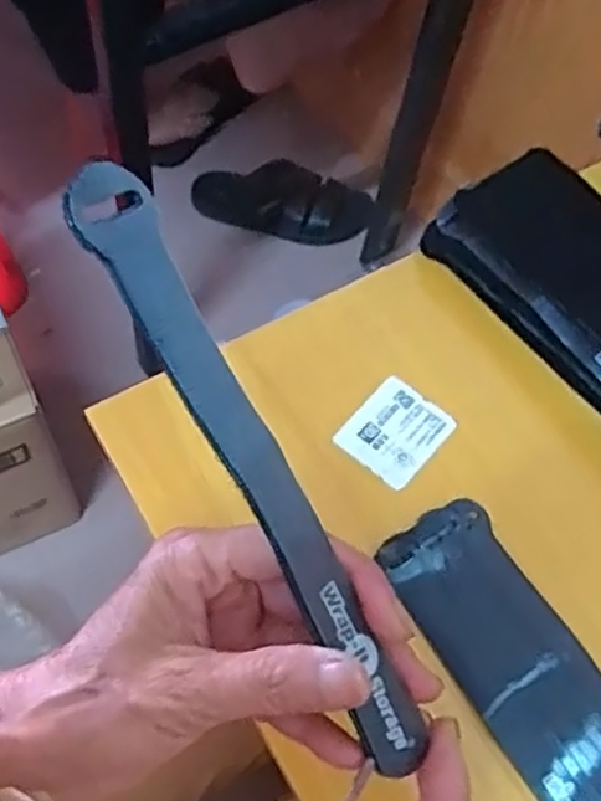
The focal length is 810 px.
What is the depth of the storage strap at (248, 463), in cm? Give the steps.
Opposite edges: (86, 169), (422, 765)
Real span parallel to the image plane ≈ 19.9 cm
Span in the image = √((422 − 86)² + (765 − 169)²) = 684 px
Depth = focal length × real span ÷ span in the image = 810 × 19.9 ÷ 684 = 23.6 cm
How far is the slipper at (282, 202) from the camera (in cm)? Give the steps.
Opposite edges: (196, 178), (368, 224)
Real span parallel to the image plane ≈ 25.8 cm
Span in the image = √((368 − 196)² + (224 − 178)²) = 178 px
Depth = focal length × real span ÷ span in the image = 810 × 25.8 ÷ 178 = 117.4 cm
